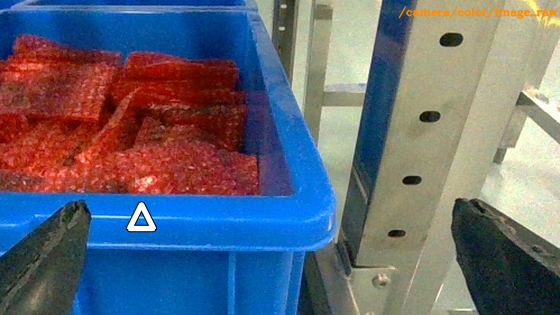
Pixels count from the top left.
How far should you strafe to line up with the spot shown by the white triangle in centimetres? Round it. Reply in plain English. It comes to 4 centimeters left.
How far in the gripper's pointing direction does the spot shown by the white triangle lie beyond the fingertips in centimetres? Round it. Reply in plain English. About 5 centimeters.
